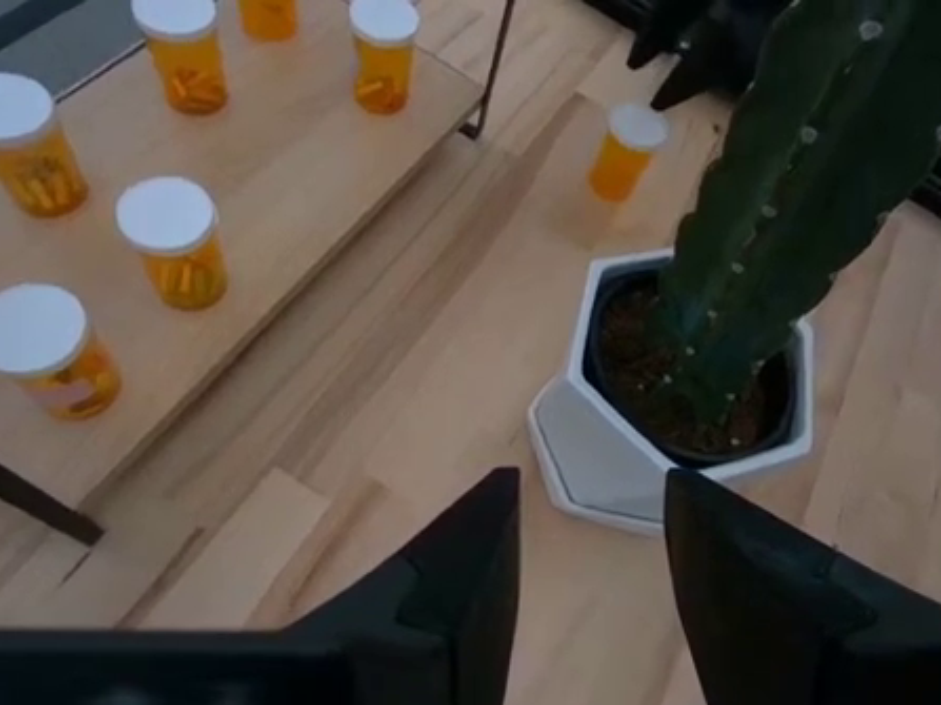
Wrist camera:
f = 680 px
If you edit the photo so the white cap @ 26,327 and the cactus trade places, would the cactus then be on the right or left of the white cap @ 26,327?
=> left
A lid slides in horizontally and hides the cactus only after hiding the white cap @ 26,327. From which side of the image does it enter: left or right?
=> left
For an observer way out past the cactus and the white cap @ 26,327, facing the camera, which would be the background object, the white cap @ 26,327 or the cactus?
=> the cactus
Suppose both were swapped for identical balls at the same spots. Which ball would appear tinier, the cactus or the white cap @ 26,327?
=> the white cap
